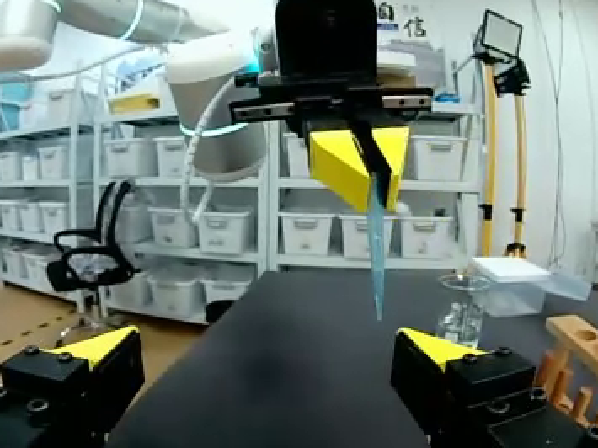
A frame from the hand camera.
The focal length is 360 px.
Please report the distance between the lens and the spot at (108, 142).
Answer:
197.3 cm.
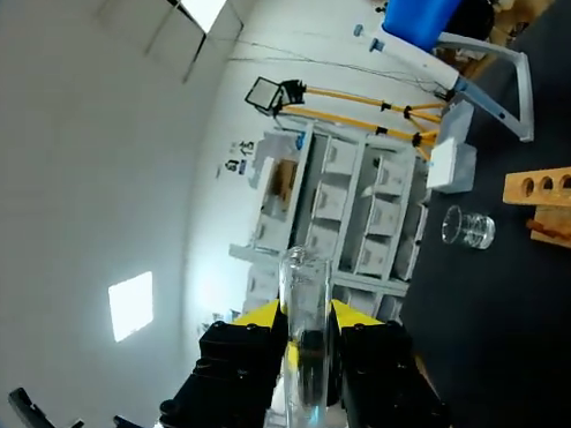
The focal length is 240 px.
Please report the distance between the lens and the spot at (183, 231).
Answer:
268.6 cm.
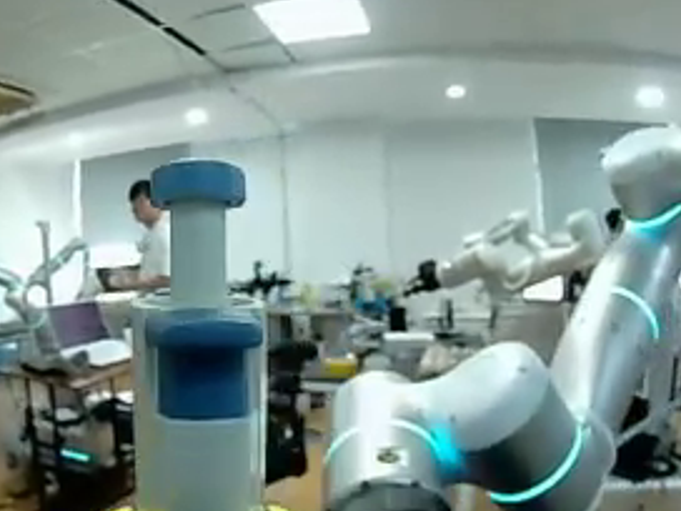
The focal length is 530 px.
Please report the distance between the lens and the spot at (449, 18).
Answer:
314.0 cm.
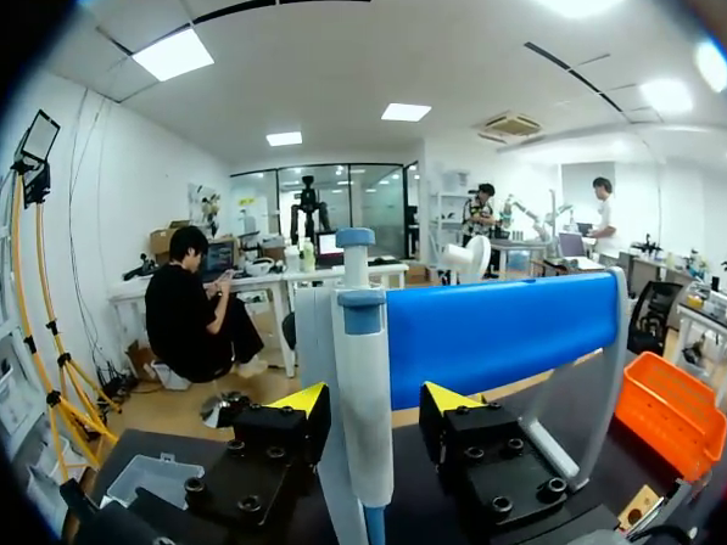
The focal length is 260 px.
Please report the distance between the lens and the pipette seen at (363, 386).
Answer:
10.2 cm.
